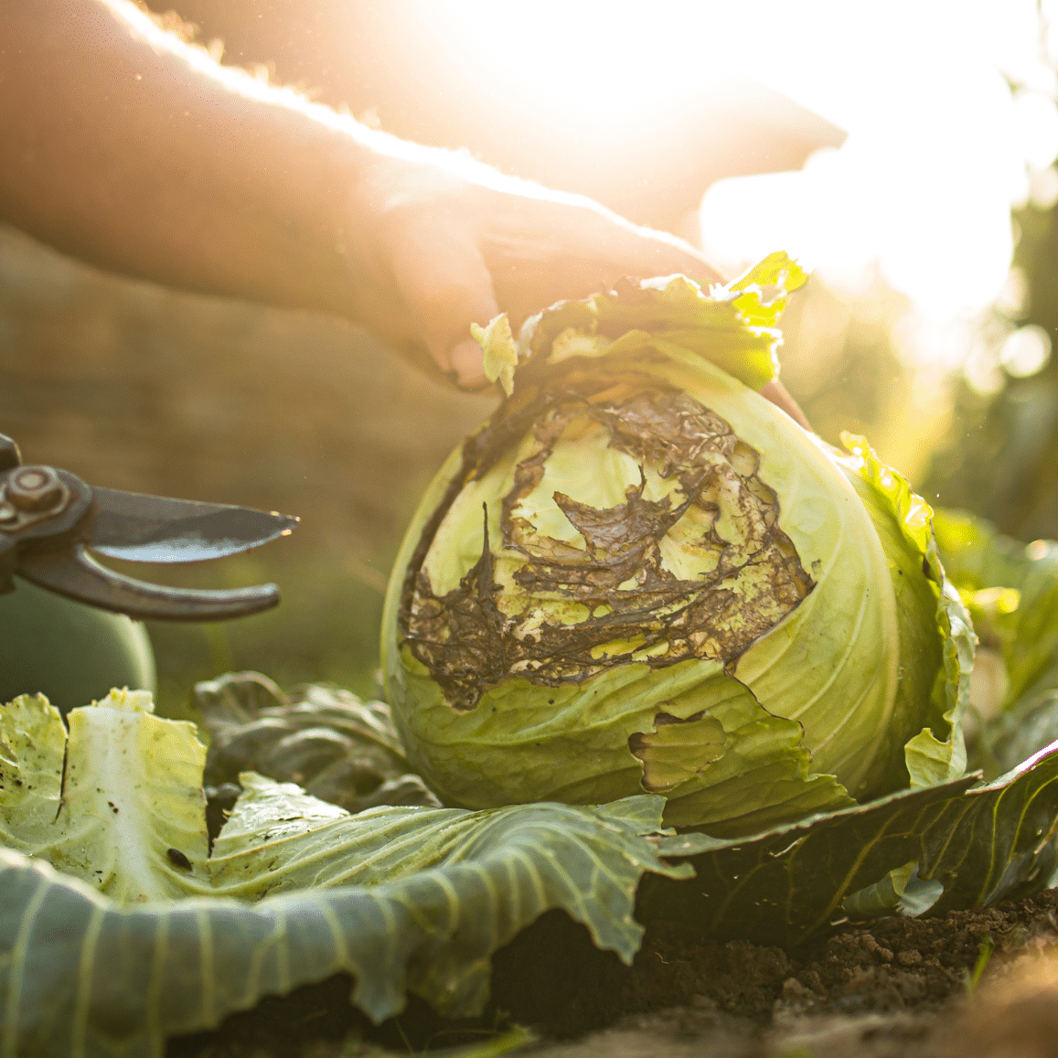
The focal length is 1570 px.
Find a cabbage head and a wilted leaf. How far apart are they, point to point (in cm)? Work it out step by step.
Cabbage head: pixel (667, 582), depth ≈ 40.1 cm
Wilted leaf: pixel (90, 934), depth ≈ 29.1 cm
Offset across the image ≈ 13.6 cm
Depth offset = 40.1 - 29.1 = 11.0 cm
Straight-line distance = √(offset across the image² + depth offset²) = √(13.6² + 11.0²) = 17.5 cm
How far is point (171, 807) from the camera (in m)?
0.398
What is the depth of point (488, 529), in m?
0.418
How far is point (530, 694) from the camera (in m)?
0.404
